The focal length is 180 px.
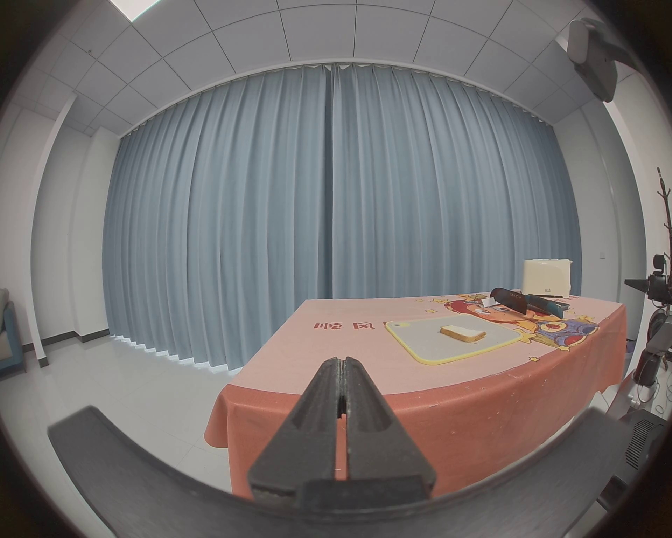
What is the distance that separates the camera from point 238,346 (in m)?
1.336

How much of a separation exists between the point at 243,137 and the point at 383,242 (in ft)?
4.727

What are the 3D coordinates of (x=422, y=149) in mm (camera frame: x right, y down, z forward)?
(690, -949, 1207)

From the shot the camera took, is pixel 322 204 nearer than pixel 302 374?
No

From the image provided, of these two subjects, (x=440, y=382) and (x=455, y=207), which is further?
(x=455, y=207)

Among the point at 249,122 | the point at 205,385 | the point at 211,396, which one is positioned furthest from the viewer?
the point at 249,122

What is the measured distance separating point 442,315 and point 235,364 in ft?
5.242

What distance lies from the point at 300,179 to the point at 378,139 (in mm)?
690

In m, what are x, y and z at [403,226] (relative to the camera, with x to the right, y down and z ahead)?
(0.473, -0.302, 1.223)

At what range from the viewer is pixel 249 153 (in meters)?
1.205

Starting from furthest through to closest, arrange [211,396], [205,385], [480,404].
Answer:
[205,385], [211,396], [480,404]

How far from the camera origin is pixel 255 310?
1304 mm

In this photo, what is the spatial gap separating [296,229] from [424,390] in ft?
3.914

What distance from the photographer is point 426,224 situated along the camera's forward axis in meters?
1.217

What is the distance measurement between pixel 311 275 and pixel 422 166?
1182 millimetres

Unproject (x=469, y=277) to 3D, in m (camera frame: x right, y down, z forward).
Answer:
(1.029, 0.069, 1.221)

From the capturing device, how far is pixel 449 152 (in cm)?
119.3

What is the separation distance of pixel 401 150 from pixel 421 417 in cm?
157.0

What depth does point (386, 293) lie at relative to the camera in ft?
4.120

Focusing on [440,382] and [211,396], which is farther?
[211,396]

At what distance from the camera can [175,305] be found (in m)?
1.294

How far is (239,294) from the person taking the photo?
1.266 meters

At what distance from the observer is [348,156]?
122.2cm
